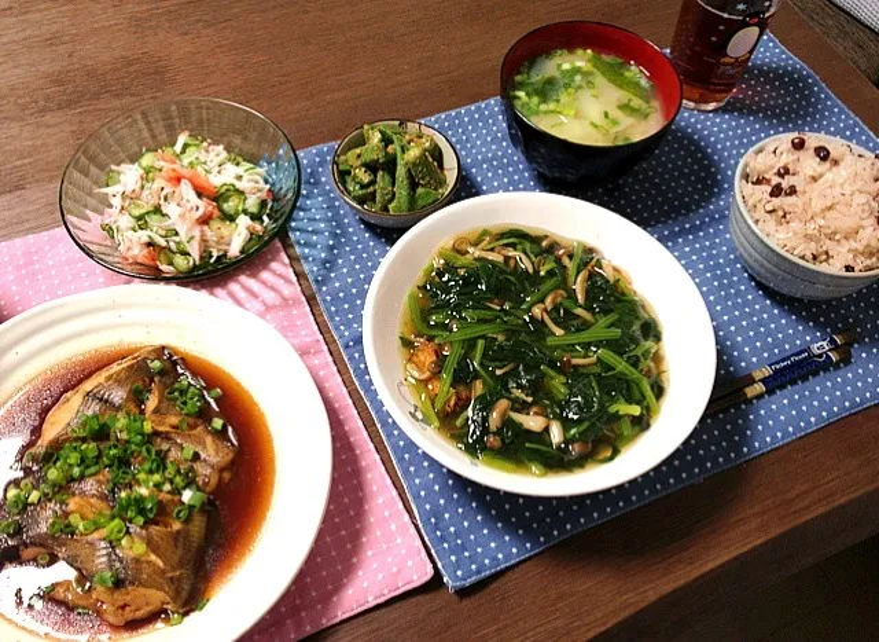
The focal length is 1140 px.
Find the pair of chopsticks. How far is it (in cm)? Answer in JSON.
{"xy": [783, 371], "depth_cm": 72.3}
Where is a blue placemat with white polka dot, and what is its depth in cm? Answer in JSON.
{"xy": [698, 246], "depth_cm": 79.0}
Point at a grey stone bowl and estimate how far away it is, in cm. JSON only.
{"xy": [782, 260], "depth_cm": 72.7}
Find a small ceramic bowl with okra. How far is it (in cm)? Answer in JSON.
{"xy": [396, 172], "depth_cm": 76.6}
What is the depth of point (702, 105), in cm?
86.2
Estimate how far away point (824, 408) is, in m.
0.71
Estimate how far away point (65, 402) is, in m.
0.67
